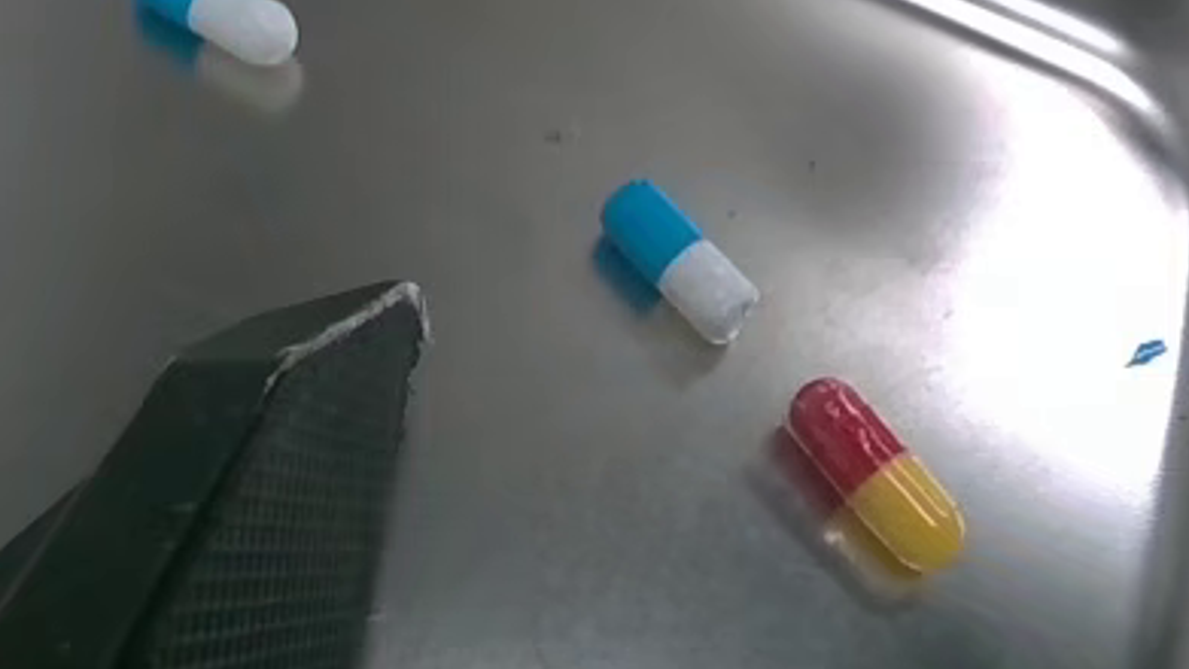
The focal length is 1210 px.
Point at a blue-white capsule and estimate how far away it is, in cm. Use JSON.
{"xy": [649, 226], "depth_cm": 12.1}
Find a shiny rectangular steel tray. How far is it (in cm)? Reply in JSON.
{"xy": [1008, 65], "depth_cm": 15.4}
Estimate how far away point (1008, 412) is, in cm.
12.3
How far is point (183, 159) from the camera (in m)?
0.12
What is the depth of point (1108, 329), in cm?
13.2
